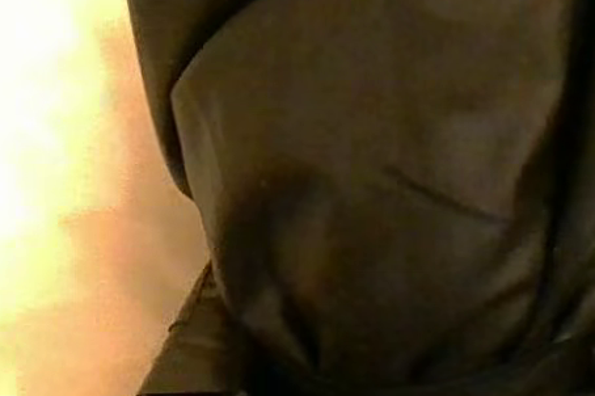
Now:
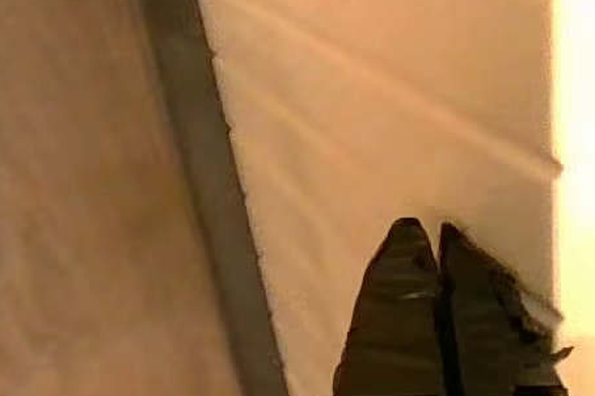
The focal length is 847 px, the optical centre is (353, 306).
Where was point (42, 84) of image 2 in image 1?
out of view
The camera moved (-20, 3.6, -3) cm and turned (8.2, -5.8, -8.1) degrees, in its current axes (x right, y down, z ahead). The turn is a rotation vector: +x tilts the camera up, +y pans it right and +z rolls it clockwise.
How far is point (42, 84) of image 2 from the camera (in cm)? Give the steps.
In image 1: out of view, so can't triangulate
Depth by eye ~ 47.0 cm
